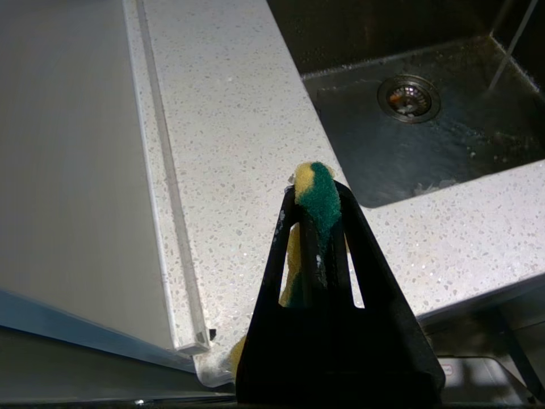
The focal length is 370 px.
Given pixel [346, 124] and pixel [188, 135], the farther one from the lens is pixel [346, 124].
The range from the camera to pixel [186, 68] is 43.6 centimeters.
Judging by eye, pixel [338, 49] is 68.5 centimeters from the camera.
Measured in 3D, the distance from pixel [338, 49] to pixel [346, 124] is 14.5 centimeters.
A straight line from pixel [186, 68] to pixel [269, 147] would be 15.4 centimeters long.
The distance from the camera to pixel [269, 147] is 37.4 centimeters.
The depth of pixel [266, 127] is 38.7 centimeters.
The actual distance between pixel [188, 135] and pixel [272, 129] is close to 8.8 centimeters.
